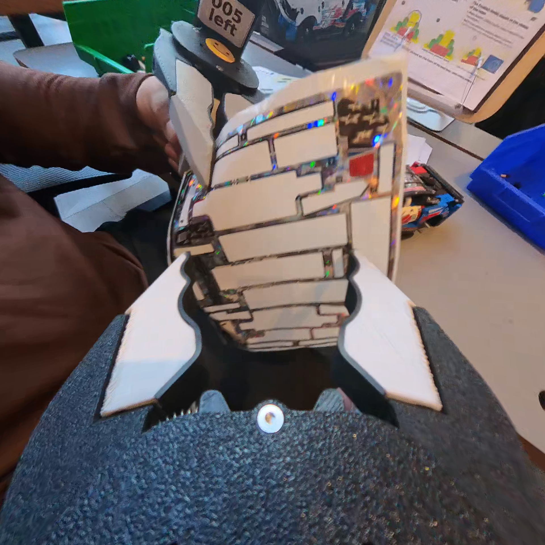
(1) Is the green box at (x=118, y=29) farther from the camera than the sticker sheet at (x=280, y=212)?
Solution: yes
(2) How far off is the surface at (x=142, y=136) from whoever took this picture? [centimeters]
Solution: 26.0
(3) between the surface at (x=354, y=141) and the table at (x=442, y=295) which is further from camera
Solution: table at (x=442, y=295)
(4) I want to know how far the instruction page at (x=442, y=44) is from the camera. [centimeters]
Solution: 50.6
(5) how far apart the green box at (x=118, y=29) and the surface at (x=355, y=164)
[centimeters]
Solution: 71.0
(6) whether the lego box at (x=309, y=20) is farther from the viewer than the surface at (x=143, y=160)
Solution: yes
